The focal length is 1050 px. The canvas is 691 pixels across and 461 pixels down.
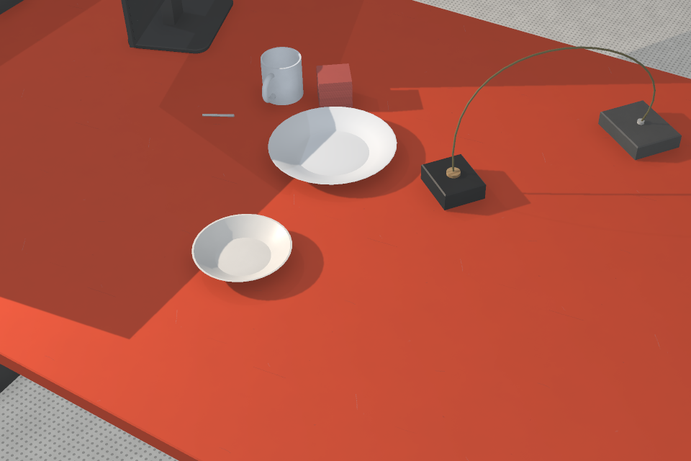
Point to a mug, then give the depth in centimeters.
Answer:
(281,75), 189.6 centimeters

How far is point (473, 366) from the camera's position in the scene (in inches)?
57.36

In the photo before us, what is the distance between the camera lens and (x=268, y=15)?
7.162ft

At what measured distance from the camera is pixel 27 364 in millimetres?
1480

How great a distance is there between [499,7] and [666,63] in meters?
0.681

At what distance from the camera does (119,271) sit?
1.617 meters

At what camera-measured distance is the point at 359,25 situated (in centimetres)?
214.5

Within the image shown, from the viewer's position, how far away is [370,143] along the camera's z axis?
1.835 metres

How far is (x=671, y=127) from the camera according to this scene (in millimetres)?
1812

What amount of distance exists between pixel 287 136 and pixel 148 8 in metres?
0.386

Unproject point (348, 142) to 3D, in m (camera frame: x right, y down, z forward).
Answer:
(0.004, -0.154, 1.842)

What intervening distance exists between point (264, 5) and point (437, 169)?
691 mm

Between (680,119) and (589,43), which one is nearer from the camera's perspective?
(680,119)

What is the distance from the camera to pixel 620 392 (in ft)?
4.652

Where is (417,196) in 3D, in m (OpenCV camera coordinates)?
(0.119, -0.057, 1.735)

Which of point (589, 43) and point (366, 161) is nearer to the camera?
point (366, 161)

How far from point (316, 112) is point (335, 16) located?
1.213 feet

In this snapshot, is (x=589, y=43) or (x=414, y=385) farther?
(x=589, y=43)
